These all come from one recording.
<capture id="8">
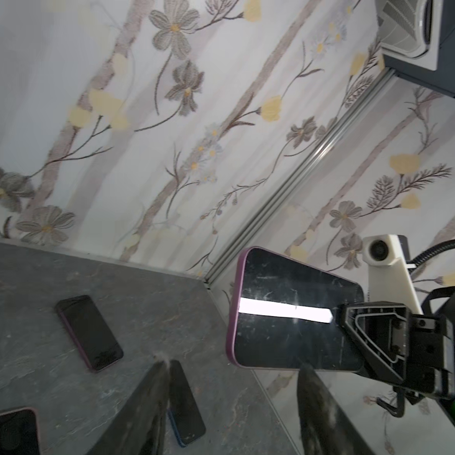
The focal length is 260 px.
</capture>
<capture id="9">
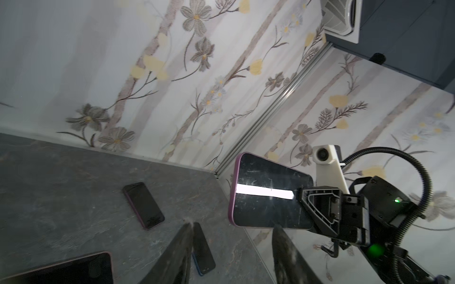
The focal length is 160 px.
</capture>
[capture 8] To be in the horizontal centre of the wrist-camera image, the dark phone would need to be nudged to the right.
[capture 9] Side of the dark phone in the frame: left.
